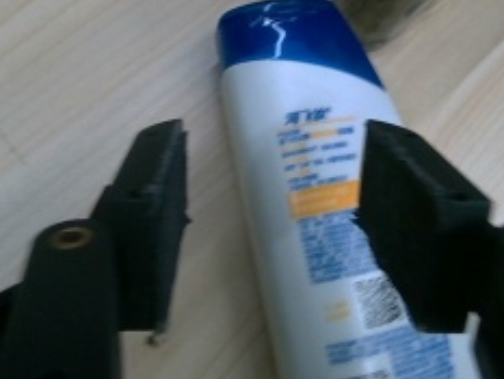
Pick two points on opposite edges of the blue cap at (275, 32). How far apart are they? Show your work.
True span ≈ 4.8 cm
Endpoints: (220, 26), (359, 42)
Span in the image = √((359 - 220)² + (42 - 26)²) = 140 px
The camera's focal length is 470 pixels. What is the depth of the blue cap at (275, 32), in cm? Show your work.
Depth = focal length · true span / span in the image = 470 · 4.8 / 140 = 16.1 cm
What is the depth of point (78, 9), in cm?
18.4
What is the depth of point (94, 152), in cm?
16.8
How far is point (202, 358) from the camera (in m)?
0.151
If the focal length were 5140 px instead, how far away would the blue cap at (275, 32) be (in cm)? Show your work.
Depth = focal length · true span / span in the image = 5140 · 4.8 / 140 = 176.2 cm
